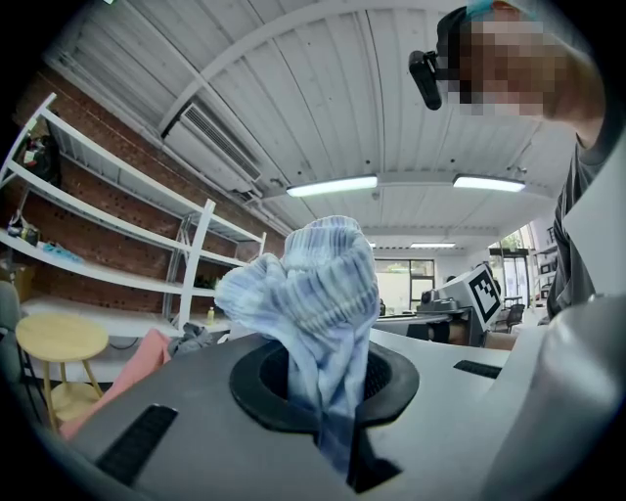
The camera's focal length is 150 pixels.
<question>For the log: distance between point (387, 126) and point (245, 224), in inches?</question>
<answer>Around 109.8 inches, point to point.</answer>
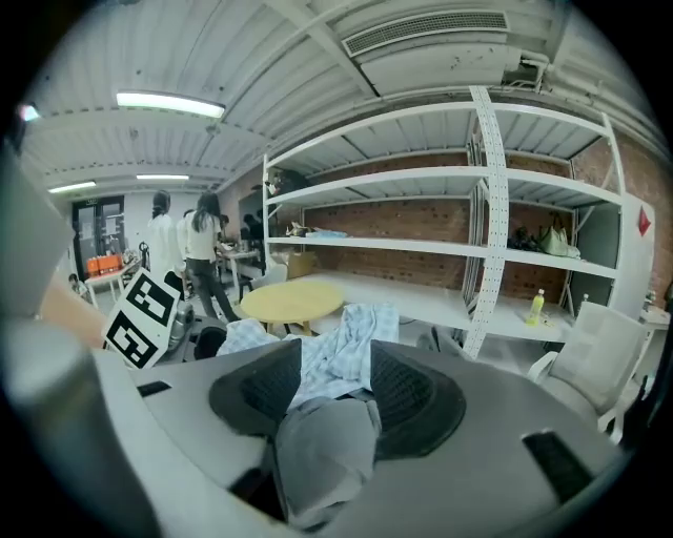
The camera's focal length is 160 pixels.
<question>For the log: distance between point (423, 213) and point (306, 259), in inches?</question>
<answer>Around 50.2 inches, point to point.</answer>
